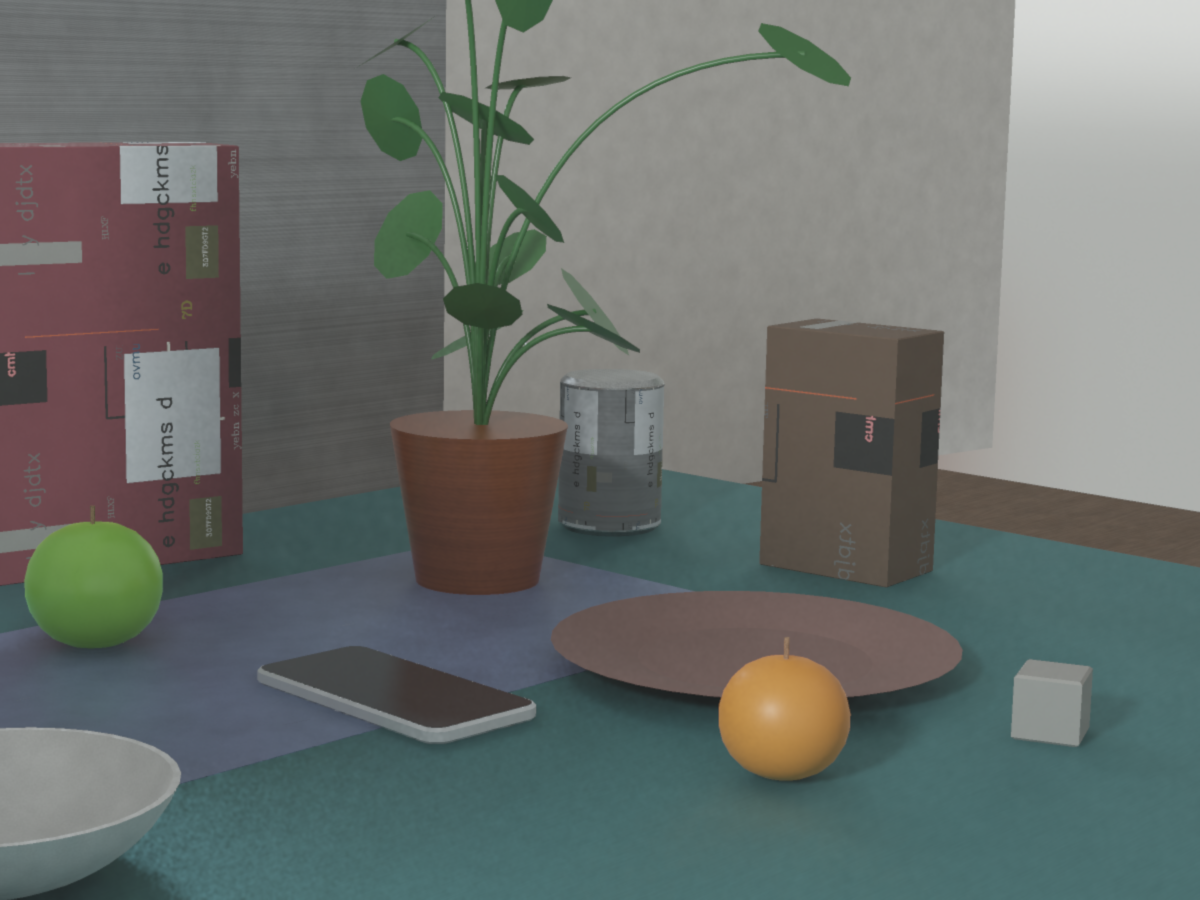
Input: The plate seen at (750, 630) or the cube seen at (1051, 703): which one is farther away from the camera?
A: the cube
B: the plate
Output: B: the plate
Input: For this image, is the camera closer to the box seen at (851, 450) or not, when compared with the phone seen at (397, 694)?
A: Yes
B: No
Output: B: No
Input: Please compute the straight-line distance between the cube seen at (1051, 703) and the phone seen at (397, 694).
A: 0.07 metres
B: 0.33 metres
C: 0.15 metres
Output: B: 0.33 metres
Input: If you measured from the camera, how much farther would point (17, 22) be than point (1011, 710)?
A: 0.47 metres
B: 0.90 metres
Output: A: 0.47 metres
